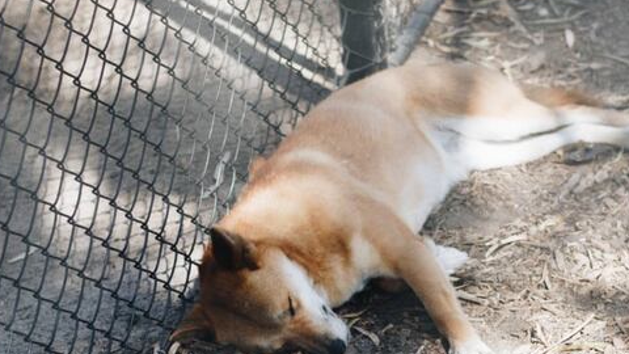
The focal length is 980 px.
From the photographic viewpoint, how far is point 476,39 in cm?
575

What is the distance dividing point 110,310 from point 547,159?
2199 millimetres

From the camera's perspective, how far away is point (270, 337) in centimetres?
385

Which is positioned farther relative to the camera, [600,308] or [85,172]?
[85,172]

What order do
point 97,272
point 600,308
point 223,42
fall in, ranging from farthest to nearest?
point 223,42 > point 97,272 > point 600,308

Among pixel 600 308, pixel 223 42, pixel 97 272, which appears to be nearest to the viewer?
pixel 600 308

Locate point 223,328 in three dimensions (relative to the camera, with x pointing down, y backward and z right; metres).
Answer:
(0.60, -3.87, -0.36)

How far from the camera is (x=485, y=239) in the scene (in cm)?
436

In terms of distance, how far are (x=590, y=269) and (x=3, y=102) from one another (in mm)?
3482

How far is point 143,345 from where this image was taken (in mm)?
4091

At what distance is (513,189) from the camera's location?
4668mm

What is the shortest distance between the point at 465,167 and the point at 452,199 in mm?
234

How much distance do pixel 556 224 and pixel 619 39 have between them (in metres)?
1.59

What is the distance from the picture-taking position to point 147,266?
4453mm

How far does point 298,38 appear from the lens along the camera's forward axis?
17.8 feet

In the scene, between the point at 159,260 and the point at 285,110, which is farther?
the point at 285,110

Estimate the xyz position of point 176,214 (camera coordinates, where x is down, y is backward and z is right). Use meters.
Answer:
(0.18, -4.79, -0.68)

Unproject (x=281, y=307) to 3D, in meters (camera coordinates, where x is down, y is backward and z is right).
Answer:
(0.51, -3.82, -0.13)

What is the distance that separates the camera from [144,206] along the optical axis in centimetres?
493

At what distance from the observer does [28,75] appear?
19.0 ft

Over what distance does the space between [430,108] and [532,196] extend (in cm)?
70

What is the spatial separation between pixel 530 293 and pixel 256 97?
6.80 ft

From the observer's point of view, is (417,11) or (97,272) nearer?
(97,272)
